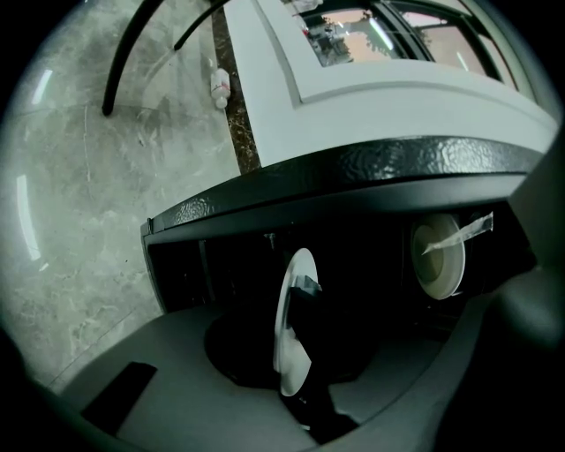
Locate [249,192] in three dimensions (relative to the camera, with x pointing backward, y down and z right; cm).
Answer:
(-6.5, -1.7, -1.8)

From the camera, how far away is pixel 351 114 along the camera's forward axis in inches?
11.25

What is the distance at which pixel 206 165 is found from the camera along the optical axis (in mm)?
319

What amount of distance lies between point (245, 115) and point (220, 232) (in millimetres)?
495

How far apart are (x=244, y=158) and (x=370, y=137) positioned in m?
0.401

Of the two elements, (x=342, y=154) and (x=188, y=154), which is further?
(x=188, y=154)

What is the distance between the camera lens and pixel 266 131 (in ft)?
1.237

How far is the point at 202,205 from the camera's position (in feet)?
0.261

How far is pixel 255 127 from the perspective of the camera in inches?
15.01

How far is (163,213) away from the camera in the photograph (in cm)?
10.7

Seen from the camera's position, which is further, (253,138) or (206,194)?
(253,138)

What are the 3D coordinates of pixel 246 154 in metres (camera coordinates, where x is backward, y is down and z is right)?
(-0.423, -0.247, -0.134)

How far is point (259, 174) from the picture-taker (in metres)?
0.062

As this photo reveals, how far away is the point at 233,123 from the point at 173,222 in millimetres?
480

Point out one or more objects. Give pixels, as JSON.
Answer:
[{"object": "white plate", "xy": [288, 362]}]

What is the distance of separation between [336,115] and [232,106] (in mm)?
364

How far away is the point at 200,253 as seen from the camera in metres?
0.153

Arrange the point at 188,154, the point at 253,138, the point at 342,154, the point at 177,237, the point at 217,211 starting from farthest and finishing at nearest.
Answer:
1. the point at 253,138
2. the point at 188,154
3. the point at 177,237
4. the point at 217,211
5. the point at 342,154
